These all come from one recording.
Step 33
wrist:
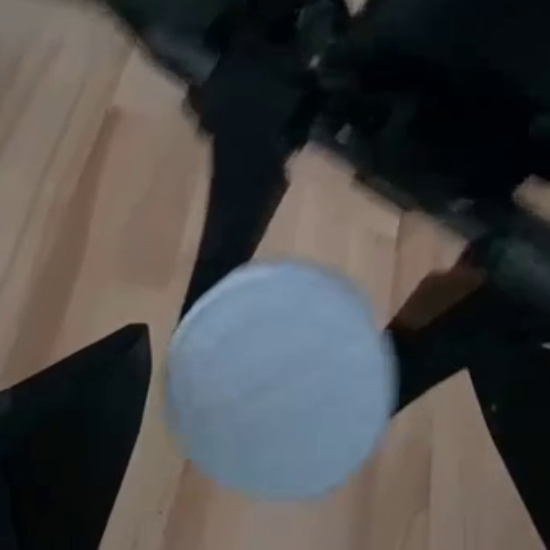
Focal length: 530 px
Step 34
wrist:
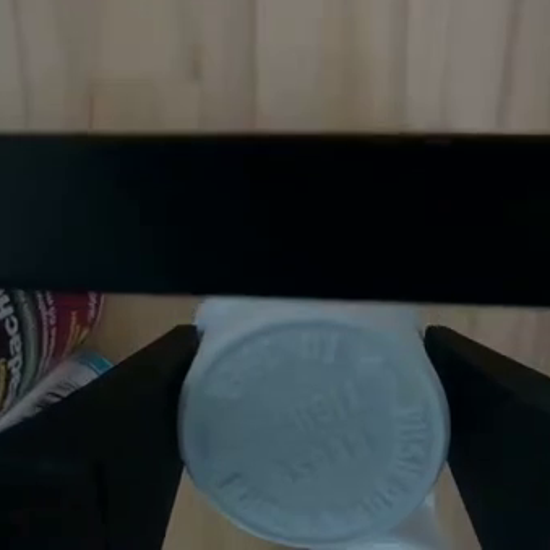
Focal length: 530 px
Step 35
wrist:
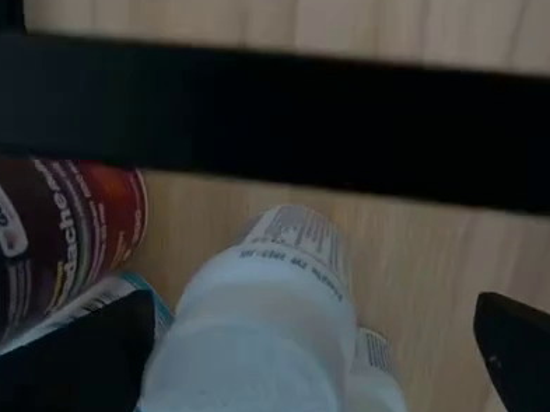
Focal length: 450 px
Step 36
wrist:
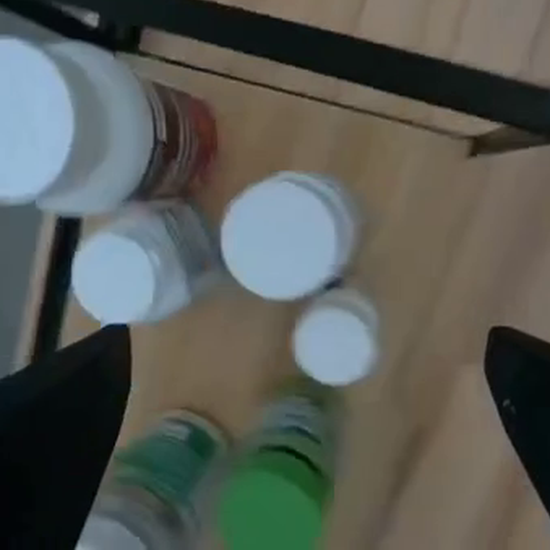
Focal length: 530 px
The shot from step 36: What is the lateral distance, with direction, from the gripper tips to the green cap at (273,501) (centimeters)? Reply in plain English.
Close to 1.0 centimeters to the left.
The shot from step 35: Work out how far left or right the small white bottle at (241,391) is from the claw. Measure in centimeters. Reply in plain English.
Around 1.8 centimeters to the left.
